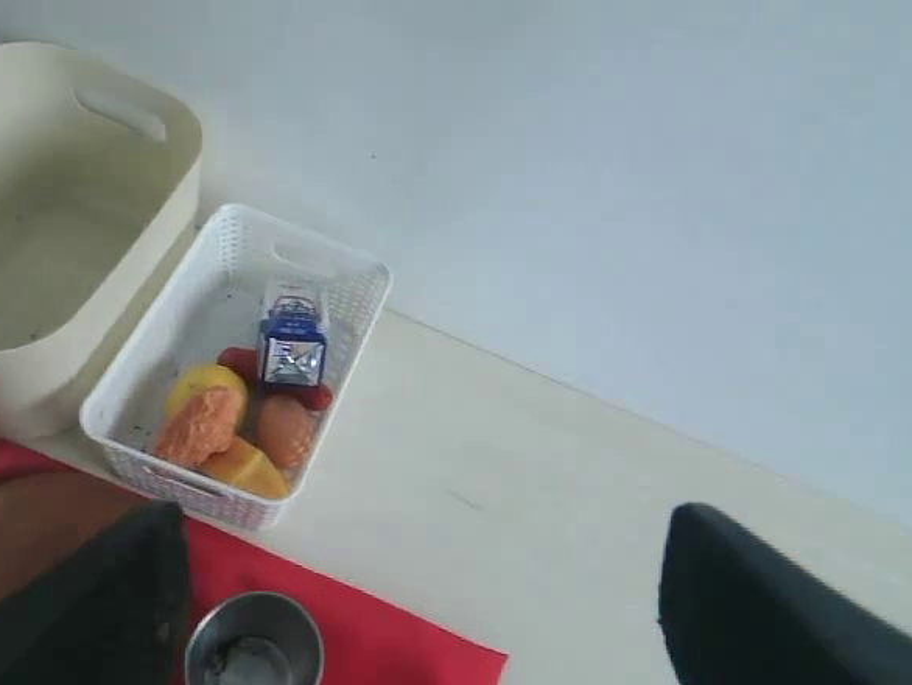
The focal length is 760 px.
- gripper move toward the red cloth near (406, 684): 0.9 cm left; 31.1 cm down; 29.3 cm forward.
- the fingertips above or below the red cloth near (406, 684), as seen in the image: Above.
